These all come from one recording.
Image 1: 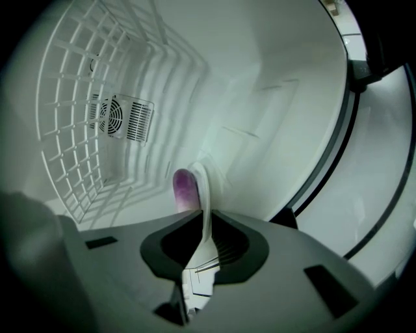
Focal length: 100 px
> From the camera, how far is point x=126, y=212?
17.5cm.
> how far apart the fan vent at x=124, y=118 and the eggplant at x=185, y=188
I'd say 21.2cm.
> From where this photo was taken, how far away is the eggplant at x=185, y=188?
I'd say 16.8cm.
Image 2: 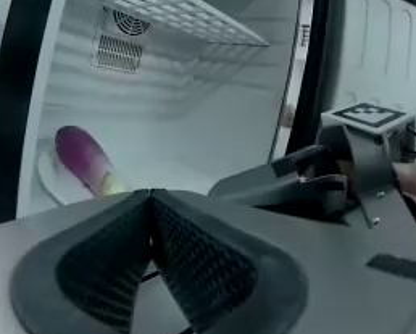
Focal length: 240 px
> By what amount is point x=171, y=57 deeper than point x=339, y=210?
Looks like 23.1cm.
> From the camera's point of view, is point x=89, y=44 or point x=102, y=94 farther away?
Looks like point x=102, y=94.
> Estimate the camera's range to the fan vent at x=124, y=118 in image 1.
Close to 17.1cm.
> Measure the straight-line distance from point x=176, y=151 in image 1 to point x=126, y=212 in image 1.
Approximately 19.2cm.
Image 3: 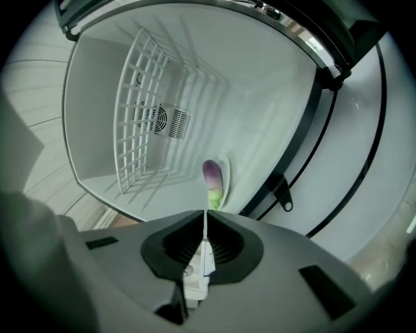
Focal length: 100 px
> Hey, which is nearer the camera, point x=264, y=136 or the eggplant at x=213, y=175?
Point x=264, y=136 is closer to the camera.
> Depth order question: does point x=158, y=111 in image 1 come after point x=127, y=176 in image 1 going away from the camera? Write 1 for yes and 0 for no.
0
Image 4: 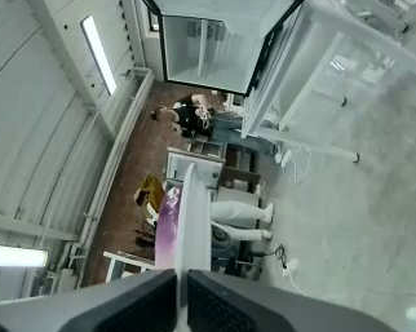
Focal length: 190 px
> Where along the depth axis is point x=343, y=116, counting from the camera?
Close to 136.6cm.
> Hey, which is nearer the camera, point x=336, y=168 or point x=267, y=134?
Point x=267, y=134, by the look of it.
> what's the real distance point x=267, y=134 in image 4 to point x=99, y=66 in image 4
Around 235.1cm, point to point.
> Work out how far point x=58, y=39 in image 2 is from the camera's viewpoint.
I'd say 26.3cm.
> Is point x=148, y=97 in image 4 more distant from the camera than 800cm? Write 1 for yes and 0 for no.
0
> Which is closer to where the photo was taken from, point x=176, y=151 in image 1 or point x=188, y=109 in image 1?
point x=188, y=109 in image 1
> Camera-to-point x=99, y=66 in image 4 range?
About 221.7cm.
